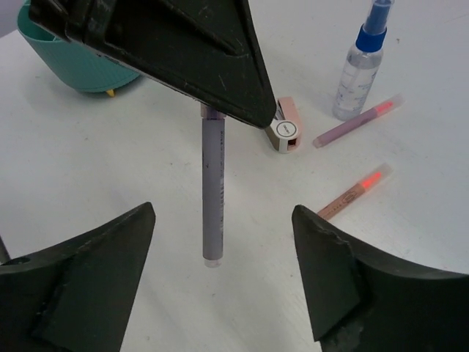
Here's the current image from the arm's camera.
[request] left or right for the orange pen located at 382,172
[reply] Right.
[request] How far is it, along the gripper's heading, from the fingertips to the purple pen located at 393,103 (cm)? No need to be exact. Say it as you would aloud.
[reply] Twenty centimetres.
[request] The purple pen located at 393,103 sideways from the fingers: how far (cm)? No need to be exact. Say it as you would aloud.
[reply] Right: nineteen centimetres.
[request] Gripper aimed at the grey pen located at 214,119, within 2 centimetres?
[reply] No.
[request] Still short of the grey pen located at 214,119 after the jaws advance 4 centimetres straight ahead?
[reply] No.
